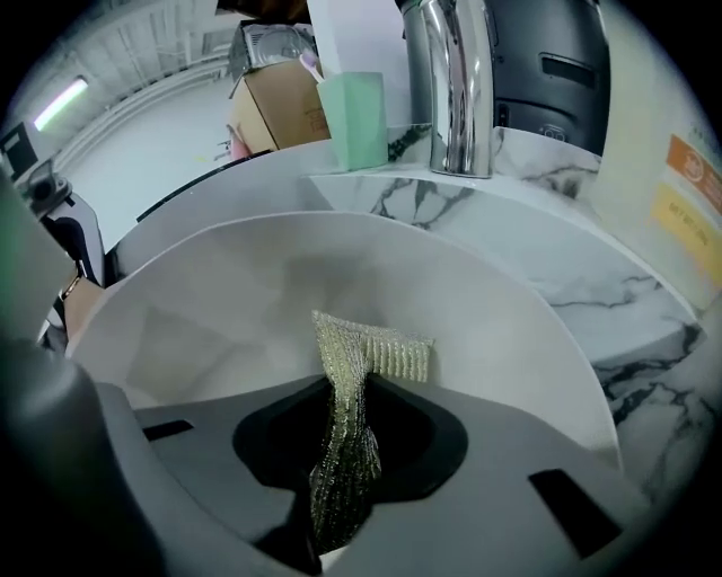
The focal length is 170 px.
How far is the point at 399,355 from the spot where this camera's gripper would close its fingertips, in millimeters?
36

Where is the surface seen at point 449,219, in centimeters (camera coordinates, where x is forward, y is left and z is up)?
(9.6, -5.7, 4.4)

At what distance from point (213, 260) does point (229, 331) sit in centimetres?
5.7

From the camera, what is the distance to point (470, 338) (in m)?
0.094

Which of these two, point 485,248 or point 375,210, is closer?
point 485,248

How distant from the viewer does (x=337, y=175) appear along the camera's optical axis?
148 mm

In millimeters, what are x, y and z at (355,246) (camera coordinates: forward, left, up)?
(125, 2, 33)

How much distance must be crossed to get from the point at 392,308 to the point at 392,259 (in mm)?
37

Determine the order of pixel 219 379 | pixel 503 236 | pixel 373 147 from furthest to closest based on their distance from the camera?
pixel 373 147
pixel 219 379
pixel 503 236

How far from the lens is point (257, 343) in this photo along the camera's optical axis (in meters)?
0.129

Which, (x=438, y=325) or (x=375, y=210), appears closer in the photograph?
(x=438, y=325)

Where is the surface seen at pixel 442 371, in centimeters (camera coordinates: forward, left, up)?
(11.3, -6.2, -6.1)

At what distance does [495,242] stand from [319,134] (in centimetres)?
70.2

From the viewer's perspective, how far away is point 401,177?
0.104 meters

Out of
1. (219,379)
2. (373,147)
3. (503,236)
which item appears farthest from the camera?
(373,147)

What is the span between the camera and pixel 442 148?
9.3 centimetres

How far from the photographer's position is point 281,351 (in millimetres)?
136

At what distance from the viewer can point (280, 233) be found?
11.6cm

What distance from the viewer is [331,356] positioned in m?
0.100

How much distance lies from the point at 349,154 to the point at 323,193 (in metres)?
0.053

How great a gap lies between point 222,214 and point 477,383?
293 mm

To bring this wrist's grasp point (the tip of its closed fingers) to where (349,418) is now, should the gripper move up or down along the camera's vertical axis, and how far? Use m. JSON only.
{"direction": "down", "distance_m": 0.027}

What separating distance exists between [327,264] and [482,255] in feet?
0.356

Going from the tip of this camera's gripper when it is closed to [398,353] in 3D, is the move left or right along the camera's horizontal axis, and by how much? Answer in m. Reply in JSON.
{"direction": "right", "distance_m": 0.034}

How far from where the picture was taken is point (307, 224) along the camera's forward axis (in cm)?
11.7

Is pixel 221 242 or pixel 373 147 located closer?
pixel 221 242

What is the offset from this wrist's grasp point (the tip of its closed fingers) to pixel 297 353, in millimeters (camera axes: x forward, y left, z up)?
(33, 47, -3)
